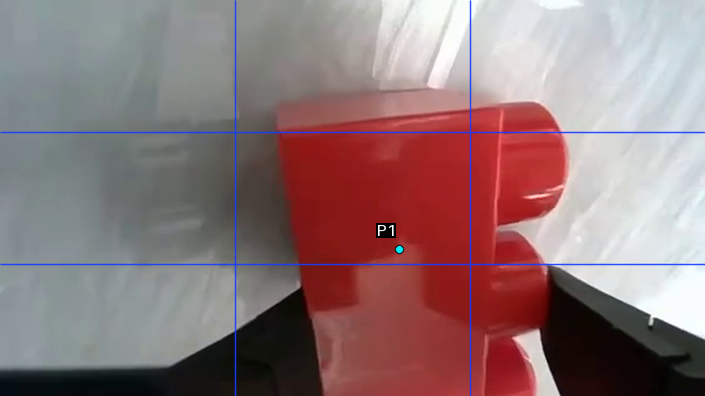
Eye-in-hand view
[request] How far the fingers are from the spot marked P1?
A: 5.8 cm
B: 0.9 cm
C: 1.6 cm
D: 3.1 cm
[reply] D
